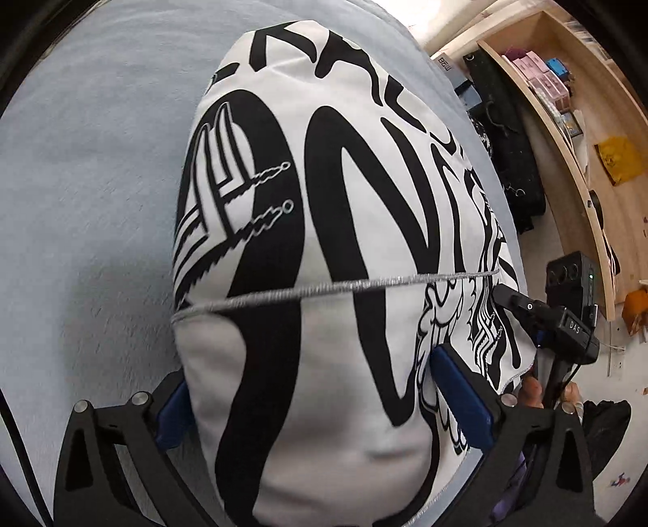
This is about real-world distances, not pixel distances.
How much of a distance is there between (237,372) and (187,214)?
0.168ft

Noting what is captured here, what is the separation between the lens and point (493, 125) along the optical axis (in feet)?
2.171

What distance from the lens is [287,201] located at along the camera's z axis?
2.71 inches

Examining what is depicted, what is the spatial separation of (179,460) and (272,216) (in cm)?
14.3

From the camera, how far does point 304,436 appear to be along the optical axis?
0.210ft

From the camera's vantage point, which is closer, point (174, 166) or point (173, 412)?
point (173, 412)

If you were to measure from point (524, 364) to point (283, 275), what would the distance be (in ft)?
0.841

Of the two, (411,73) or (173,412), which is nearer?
(173,412)

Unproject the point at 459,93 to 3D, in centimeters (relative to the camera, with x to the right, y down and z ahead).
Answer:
(60.9, -80.5, 76.6)

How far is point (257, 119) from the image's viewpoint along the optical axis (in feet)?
0.241

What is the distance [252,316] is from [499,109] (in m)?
1.095

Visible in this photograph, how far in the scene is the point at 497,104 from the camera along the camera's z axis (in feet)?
2.005

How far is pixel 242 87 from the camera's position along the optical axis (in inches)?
3.05

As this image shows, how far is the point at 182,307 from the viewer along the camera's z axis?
0.218 ft

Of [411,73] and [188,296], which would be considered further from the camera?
[411,73]

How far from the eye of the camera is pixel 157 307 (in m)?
0.112

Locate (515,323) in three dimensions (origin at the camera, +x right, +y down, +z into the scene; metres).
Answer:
(0.190, 0.048, 0.189)
